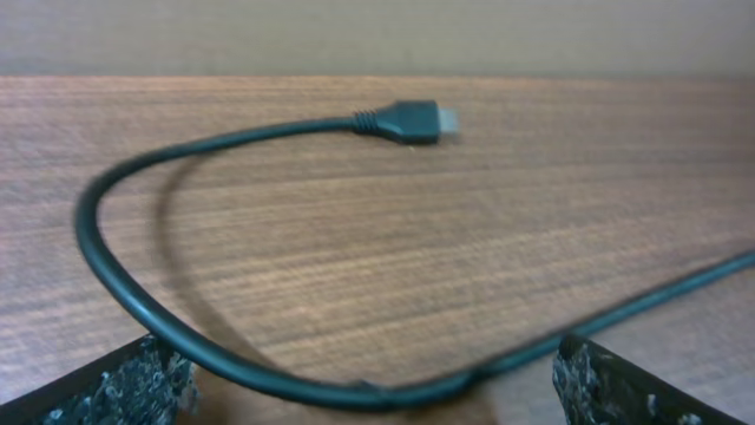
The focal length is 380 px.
Q1. Please give the horizontal and the vertical move that line up the jaws with the black connector @ (409, 123).
A1. 1.6 centimeters right, 2.9 centimeters up

Q2. Tell me the distance between the camera and the black connector @ (409, 123).
A2. 19.0 centimeters

